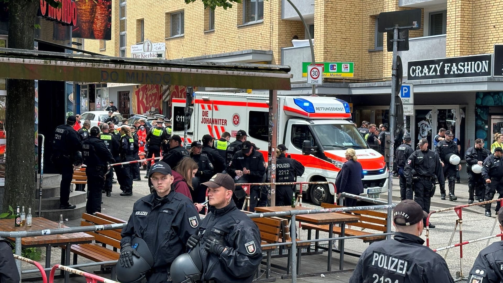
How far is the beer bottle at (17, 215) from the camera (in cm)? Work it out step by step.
Endpoints: (18, 205), (17, 226)
True size ≈ 24.4 cm
Size in the image = √((18 − 17)² + (226 − 205)²) = 21 px
Focal length ≈ 620 px
Depth = focal length × true size ÷ size in the image = 620 × 24.4 ÷ 21 = 720.4 cm
